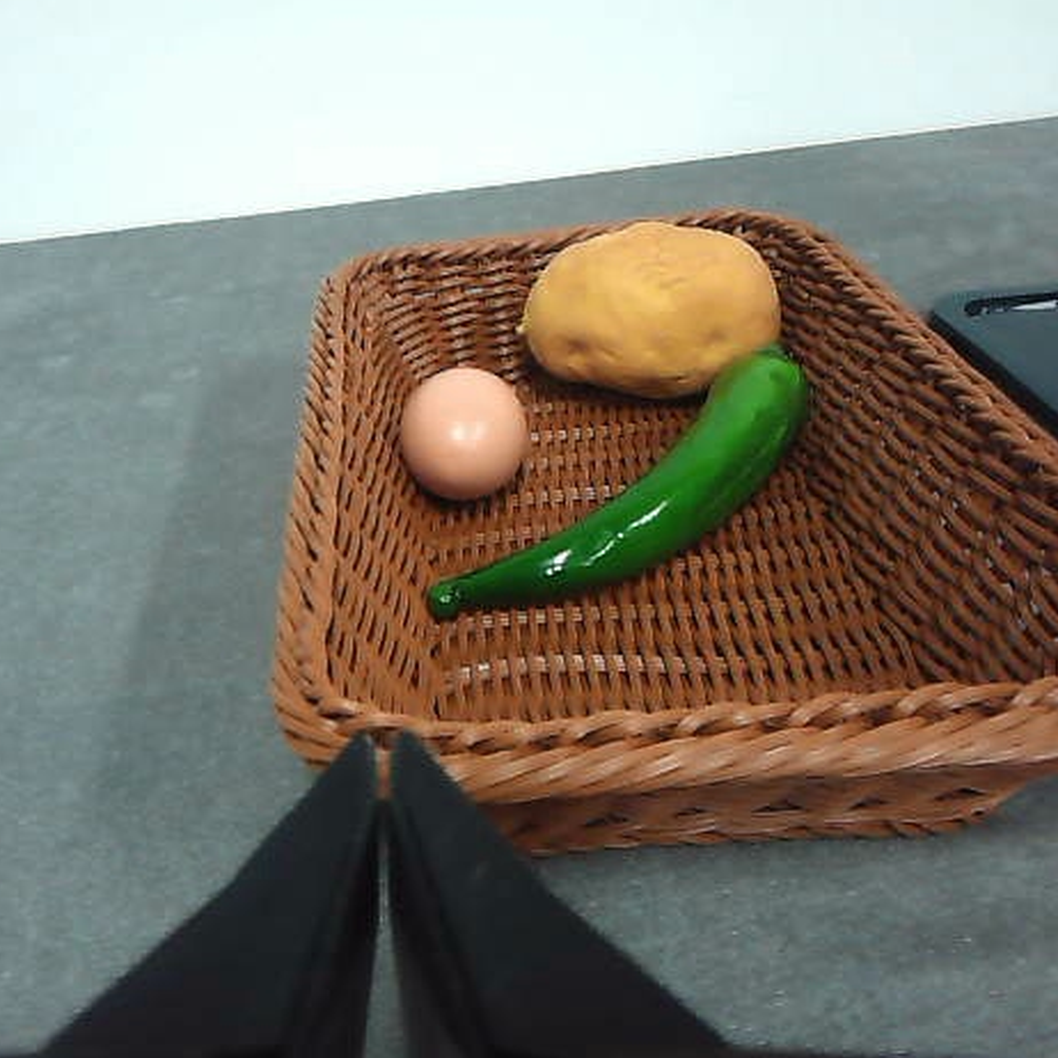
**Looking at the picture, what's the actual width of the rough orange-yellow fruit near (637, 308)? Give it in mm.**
I'd say 89 millimetres.

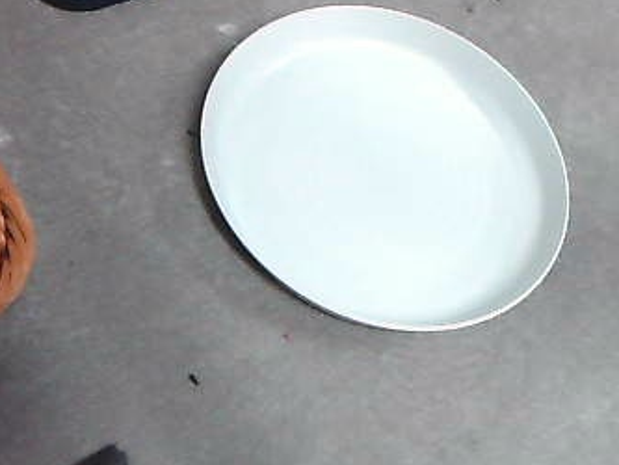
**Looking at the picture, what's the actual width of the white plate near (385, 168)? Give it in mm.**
I'd say 187 millimetres.

